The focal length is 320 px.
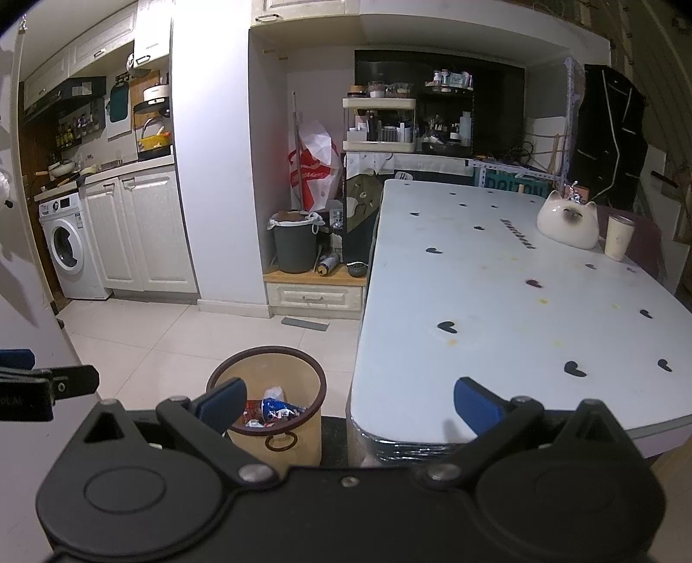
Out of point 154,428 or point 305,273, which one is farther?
point 305,273

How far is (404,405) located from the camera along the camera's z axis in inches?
10.89

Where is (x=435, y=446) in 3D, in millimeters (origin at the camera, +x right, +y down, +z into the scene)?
(66, 119, 238)

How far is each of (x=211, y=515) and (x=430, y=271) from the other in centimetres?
50.4

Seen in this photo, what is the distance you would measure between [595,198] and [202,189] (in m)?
1.880

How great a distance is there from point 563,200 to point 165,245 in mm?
1854

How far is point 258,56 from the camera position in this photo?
112.3 cm

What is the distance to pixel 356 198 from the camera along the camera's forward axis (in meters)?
1.454

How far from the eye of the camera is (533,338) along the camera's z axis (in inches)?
14.11

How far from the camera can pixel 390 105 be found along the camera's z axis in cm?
121.7

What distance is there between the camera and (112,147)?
171.4cm

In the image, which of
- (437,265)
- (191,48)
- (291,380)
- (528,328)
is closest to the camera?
(528,328)

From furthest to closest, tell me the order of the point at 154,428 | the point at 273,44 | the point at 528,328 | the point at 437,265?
the point at 273,44
the point at 437,265
the point at 528,328
the point at 154,428

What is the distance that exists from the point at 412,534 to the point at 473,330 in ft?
1.190

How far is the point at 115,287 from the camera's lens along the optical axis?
179.1cm

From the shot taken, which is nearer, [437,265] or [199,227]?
[437,265]

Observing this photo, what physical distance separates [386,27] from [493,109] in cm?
74.6

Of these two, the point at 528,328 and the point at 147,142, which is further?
the point at 147,142

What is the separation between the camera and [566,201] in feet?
2.141

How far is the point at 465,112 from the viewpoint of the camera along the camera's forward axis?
124.9cm

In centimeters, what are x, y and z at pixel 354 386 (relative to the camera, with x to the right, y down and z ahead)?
(0.0, 8.1, 29.7)

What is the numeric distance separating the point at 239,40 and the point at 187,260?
1.183 m

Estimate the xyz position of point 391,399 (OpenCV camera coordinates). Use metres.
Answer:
(0.033, 0.090, 0.283)
